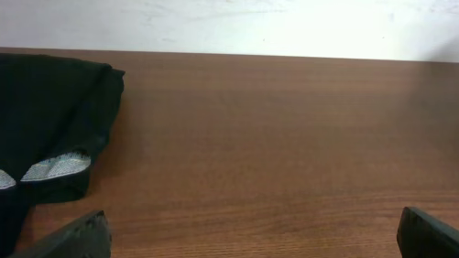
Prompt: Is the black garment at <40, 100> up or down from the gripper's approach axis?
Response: Go down.

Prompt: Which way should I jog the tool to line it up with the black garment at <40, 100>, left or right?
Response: Left, as far as I can tell.

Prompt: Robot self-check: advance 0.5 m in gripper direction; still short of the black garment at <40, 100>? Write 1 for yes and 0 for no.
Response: 0

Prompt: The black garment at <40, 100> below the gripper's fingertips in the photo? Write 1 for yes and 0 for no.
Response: 0.

